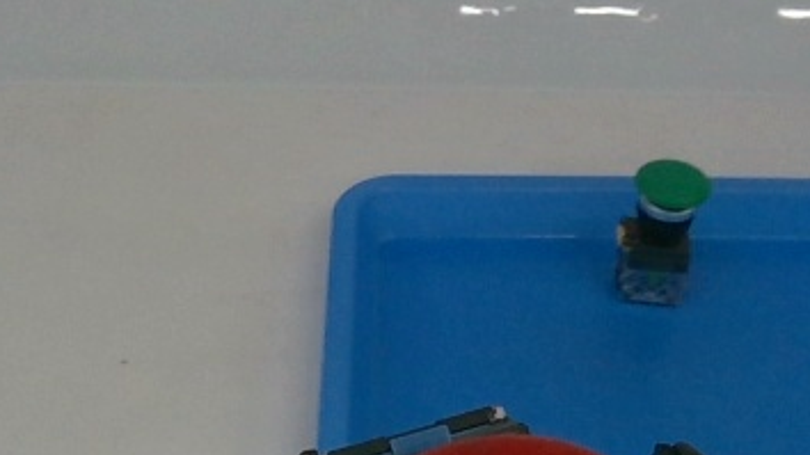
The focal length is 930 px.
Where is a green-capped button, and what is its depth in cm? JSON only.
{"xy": [669, 184], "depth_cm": 46.5}
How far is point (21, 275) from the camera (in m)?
0.520
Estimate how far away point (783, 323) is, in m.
0.499
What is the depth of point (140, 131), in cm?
63.2
